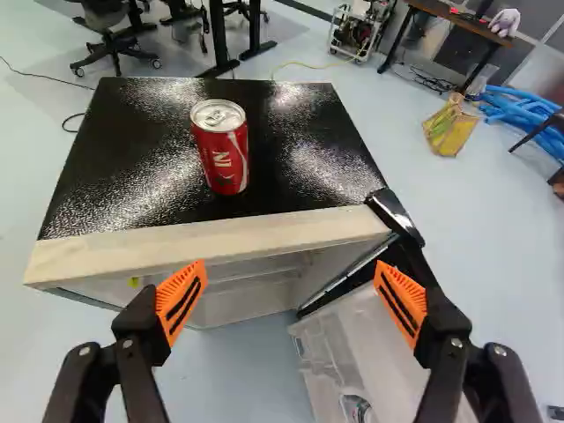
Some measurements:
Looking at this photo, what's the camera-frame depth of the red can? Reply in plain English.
About 22.8 cm.

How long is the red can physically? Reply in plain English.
I'd put the red can at 11.4 cm.

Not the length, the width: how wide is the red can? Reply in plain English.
I'd put it at 5.5 cm.

